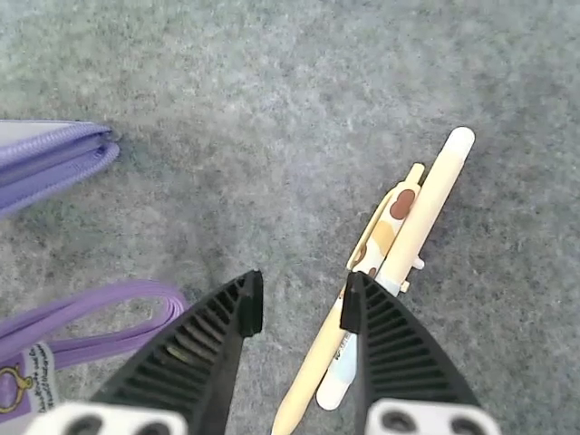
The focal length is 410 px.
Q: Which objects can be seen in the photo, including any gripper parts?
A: Two pens, a purple strap, a purple zippered item, black gripper fingers
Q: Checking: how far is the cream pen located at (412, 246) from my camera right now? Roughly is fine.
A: 18cm
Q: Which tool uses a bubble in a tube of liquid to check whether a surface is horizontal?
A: A spirit level
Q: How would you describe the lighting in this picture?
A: Bright and fairly even
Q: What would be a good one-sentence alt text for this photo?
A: A black two-fingered gripper reaches toward a pair of pens on a mottled grey surface, with purple items at the left.
